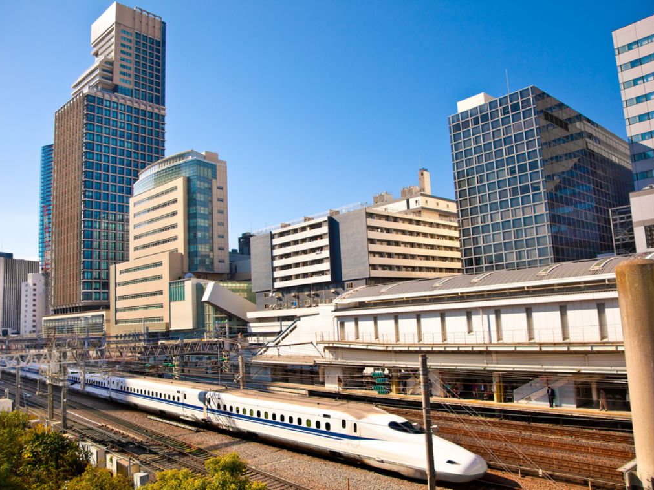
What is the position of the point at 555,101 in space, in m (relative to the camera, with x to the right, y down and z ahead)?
(36.55, -22.92, 77.78)

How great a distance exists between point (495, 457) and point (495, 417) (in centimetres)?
751

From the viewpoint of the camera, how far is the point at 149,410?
45.8 meters

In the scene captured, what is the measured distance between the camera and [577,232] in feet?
252

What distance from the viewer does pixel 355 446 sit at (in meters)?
24.7

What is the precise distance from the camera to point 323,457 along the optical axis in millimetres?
27797

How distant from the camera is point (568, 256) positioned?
73.9m

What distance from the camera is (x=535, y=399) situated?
32010 millimetres

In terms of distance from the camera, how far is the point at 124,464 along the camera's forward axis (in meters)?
22.5

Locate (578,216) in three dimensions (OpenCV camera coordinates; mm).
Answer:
(40243, -4595, 77695)

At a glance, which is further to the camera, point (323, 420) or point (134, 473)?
point (323, 420)

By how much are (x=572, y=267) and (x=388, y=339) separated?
15.9m

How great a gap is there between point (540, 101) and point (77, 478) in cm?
7717

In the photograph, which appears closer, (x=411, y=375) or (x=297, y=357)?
(x=411, y=375)

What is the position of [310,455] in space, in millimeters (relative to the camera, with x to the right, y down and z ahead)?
(-937, 12240, 28333)

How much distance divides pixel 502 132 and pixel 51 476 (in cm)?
7578

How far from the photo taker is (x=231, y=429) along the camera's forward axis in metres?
33.5

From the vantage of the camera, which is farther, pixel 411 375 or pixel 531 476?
pixel 411 375

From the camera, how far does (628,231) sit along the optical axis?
77397 mm

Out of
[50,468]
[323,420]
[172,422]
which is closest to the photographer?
[50,468]

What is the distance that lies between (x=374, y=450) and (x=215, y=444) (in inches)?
522

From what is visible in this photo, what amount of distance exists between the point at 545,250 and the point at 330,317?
1529 inches

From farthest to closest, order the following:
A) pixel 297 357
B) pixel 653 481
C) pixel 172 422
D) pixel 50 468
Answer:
1. pixel 297 357
2. pixel 172 422
3. pixel 50 468
4. pixel 653 481
